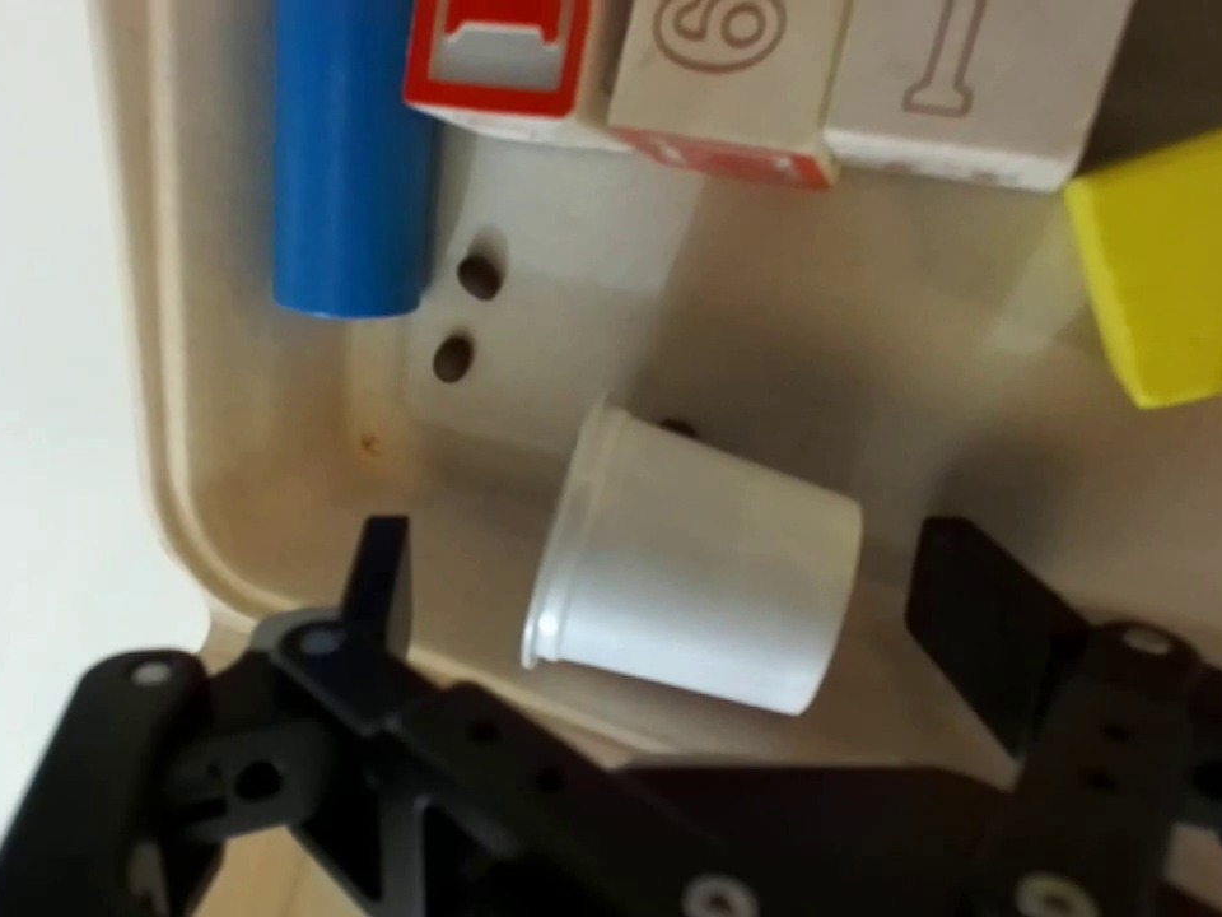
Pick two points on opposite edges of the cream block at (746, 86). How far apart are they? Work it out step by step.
True size ≈ 2.9 cm
Edge pixels: (615, 76), (826, 93)
Size in the image = √((826 - 615)² + (93 - 76)²) = 212 px
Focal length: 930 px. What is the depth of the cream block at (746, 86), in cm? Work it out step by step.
Depth = focal length × true size / size in the image = 930 × 2.9 / 212 = 12.7 cm
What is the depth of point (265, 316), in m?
0.196
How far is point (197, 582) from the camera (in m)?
0.198
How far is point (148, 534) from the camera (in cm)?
26.7
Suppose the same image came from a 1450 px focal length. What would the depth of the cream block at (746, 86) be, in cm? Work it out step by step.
Depth = focal length × true size / size in the image = 1450 × 2.9 / 212 = 19.8 cm
